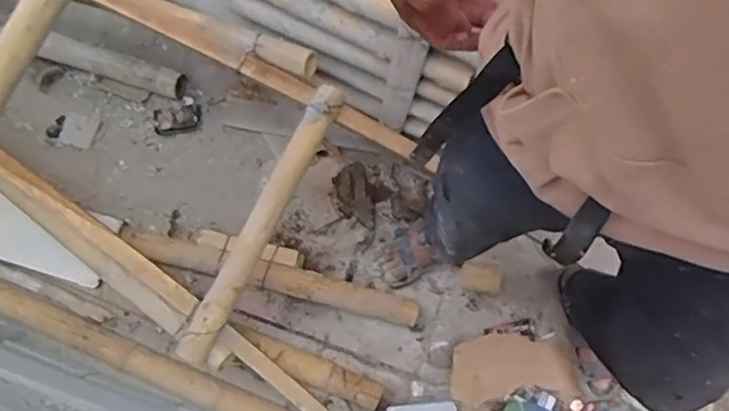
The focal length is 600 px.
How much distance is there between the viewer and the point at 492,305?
130.3 centimetres

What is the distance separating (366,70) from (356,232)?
0.365 metres

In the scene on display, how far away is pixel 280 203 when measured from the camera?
112.8 centimetres

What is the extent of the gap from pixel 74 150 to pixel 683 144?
55.23 inches

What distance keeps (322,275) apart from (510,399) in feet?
1.516

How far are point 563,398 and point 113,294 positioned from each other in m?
0.965

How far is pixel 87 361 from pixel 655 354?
3.578 ft

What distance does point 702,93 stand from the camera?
0.826 feet

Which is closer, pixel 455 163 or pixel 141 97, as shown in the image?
pixel 455 163

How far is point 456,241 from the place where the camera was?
797 mm

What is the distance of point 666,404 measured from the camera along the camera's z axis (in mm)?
740

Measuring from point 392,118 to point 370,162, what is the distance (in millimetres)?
140

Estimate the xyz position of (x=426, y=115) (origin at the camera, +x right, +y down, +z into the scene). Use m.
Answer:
(0.123, -0.179, 1.201)

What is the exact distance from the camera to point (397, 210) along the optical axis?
1333 mm

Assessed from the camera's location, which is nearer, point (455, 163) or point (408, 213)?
point (455, 163)

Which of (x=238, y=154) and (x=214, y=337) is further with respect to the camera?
(x=238, y=154)

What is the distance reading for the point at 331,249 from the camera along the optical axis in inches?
52.88

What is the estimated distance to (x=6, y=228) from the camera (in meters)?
1.635

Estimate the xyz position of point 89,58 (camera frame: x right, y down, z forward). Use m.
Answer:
(-0.627, -0.334, 1.373)

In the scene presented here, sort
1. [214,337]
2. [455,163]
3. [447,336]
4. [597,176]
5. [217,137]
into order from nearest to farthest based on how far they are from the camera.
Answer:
[597,176]
[455,163]
[214,337]
[447,336]
[217,137]

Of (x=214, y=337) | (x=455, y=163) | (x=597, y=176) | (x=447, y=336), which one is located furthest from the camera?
(x=447, y=336)

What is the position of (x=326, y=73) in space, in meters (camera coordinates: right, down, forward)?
(-0.077, -0.266, 1.216)

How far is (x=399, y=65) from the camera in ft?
3.594
